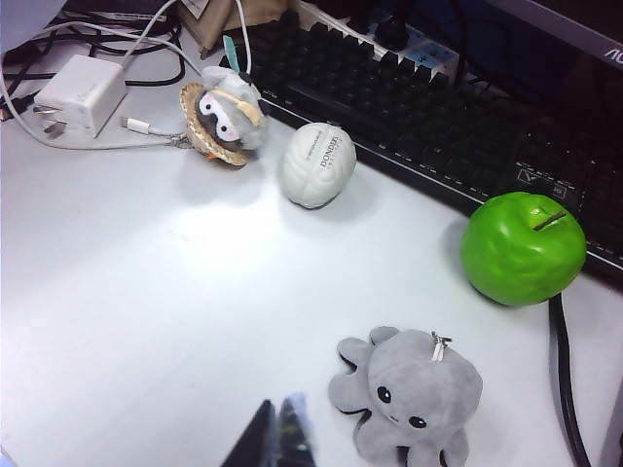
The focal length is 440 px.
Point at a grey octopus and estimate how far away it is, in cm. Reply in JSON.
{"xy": [407, 395], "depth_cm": 22.6}
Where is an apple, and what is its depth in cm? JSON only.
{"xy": [523, 247], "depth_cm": 29.4}
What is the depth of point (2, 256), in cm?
28.6
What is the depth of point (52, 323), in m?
0.264
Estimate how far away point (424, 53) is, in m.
0.512
